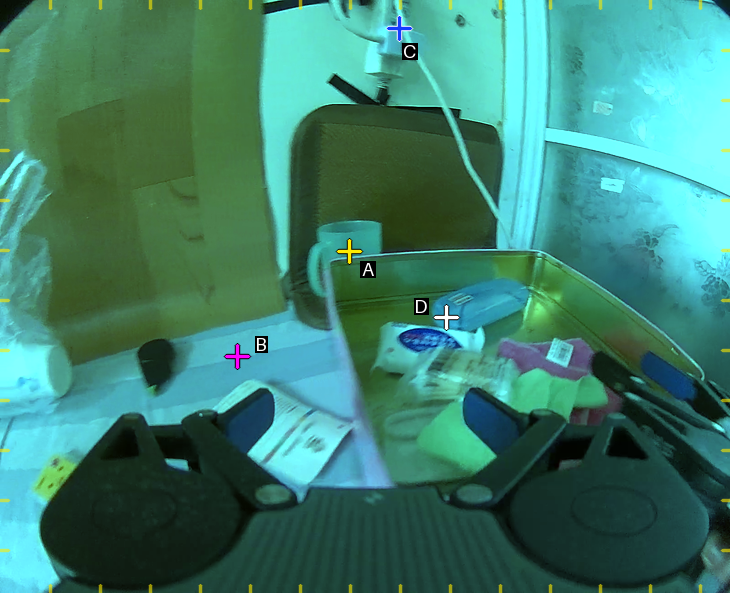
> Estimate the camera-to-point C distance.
301mm
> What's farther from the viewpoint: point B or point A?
point A
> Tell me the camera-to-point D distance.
364mm
